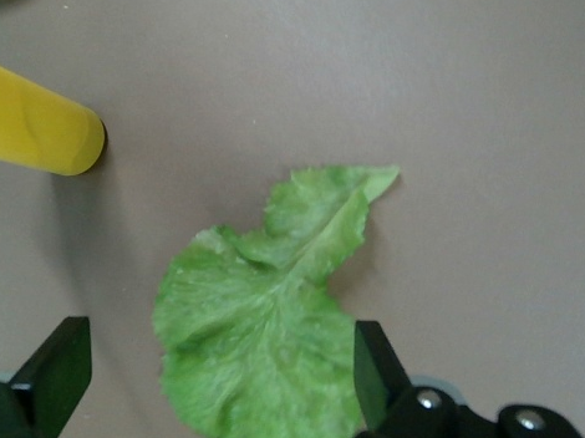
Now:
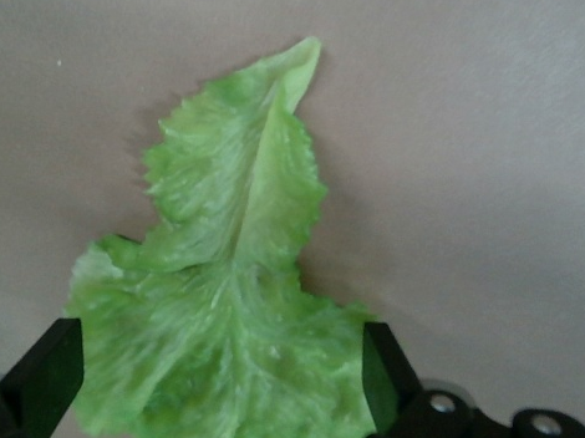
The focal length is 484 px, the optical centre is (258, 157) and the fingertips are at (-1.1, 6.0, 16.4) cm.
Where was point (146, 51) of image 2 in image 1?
[303, 135]
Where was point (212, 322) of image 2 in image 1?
[258, 306]
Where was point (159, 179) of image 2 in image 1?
[273, 204]
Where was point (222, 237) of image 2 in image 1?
[291, 255]
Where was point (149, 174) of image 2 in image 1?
[269, 199]
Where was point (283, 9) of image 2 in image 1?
[388, 146]
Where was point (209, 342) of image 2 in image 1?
[248, 319]
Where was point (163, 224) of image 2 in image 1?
[261, 232]
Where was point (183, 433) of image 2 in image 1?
[201, 370]
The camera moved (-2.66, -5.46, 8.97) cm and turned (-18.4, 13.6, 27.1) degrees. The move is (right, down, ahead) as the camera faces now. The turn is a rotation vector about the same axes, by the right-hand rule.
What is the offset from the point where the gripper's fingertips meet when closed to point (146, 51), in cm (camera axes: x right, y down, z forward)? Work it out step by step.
In image 1: (303, 135)
Lens distortion: small
Without the rotation = (303, 135) rotated by (18.4, -13.6, -27.1) degrees = (135, -16)
Parallax in y = -16 - 51 = -67 px
Pixels from centre = -16 - 157 = -173 px
Depth = (focal length * move down - pixels from centre * move ahead) / parallax = (484 * (-5.46) - (-173) * 8.97) / (-67) = (-2642.64 - (-1551.81)) / (-67) = -1090.83 / (-67) = 16.3 cm
Right of the camera = (x - centre x) * depth / focal length = (146 - 258) * 16.3 / 484 = -3.8 cm
Down from the camera = (y - centre y) * depth / focal length = (51 - 157) * 16.3 / 484 = -3.6 cm
Offset = (right, down, depth) - fingertips = (-3.8, -3.6, 16.3) - (-1.1, 6.0, 16.4) = (-2.7, -9.6, -0.1) cm
Between the fingers? no
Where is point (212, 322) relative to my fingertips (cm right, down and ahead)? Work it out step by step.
In image 1: (258, 306)
Lens distortion: small
Without the rotation = (258, 306) rotated by (18.4, -13.6, -27.1) degrees = (178, 163)
Parallax in y = 163 - 322 = -159 px
Pixels from centre = 163 - 157 = 6 px
Depth = (focal length * move down - pixels from centre * move ahead) / parallax = (484 * (-5.46) - 6 * 8.97) / (-159) = (-2642.64 - 53.82) / (-159) = -2696.46 / (-159) = 17.0 cm
Right of the camera = (x - centre x) * depth / focal length = (212 - 258) * 17.0 / 484 = -1.6 cm
Down from the camera = (y - centre y) * depth / focal length = (322 - 157) * 17.0 / 484 = 5.8 cm
Offset = (right, down, depth) - fingertips = (-1.6, 5.8, 17.0) - (-1.1, 6.0, 16.4) = (-0.5, -0.2, 0.6) cm
Between the fingers? maybe
